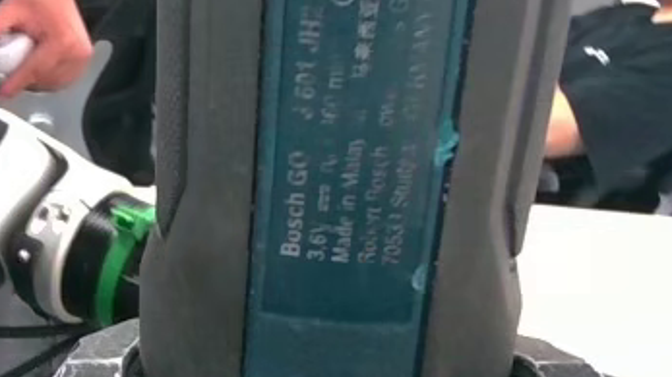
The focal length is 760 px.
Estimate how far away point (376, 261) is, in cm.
6.3
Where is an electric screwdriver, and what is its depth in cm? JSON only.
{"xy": [363, 29], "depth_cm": 5.9}
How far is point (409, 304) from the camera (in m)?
0.065
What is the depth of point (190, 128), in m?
0.064
